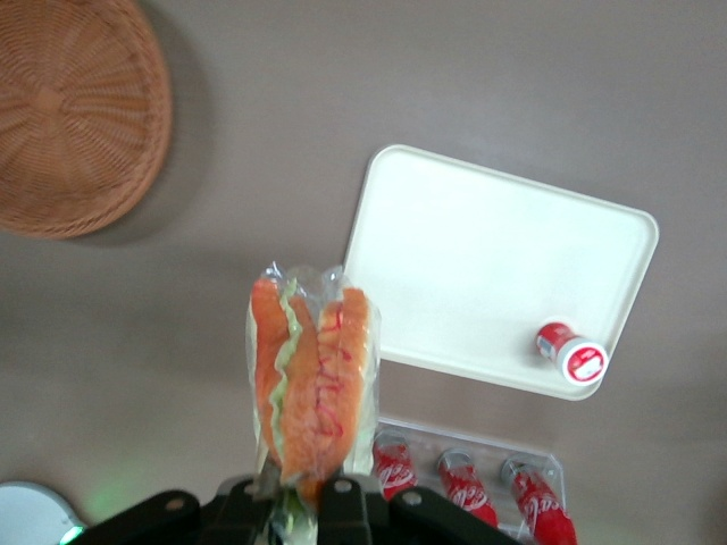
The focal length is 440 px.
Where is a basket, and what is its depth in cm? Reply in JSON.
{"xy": [68, 112], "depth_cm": 49.2}
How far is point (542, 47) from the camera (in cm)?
51.2
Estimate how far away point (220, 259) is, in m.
0.554
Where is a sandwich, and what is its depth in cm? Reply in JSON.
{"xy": [310, 382], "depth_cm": 15.4}
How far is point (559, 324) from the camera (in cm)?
57.9
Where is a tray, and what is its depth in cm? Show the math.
Position in the image: (490, 273)
Edges: (349, 240), (627, 316)
Size in the image = sqrt((627 - 349)^2 + (316 - 240)^2) = 288 px
True size: about 38.5 cm
Distance = focal length * true size / size in the image = 440 * 38.5 / 288 = 58.8 cm
